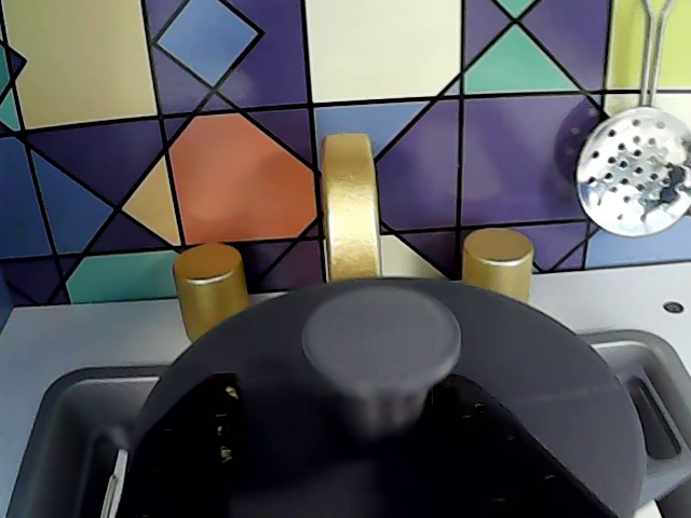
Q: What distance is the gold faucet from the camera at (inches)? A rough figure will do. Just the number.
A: 8
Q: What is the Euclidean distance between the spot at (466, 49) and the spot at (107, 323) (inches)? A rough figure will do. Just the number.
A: 7
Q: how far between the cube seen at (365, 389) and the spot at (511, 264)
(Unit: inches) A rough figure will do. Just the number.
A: Can't see any cube
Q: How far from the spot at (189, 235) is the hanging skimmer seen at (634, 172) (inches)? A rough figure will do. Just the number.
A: 7
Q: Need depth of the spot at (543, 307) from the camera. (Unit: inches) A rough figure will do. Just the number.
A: 12
